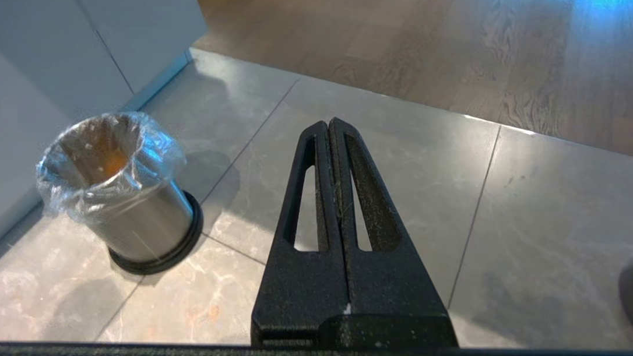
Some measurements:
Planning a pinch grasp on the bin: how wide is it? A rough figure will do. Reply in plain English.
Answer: My estimate is 22 centimetres.
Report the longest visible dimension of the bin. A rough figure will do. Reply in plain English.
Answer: I'd say 35 centimetres.
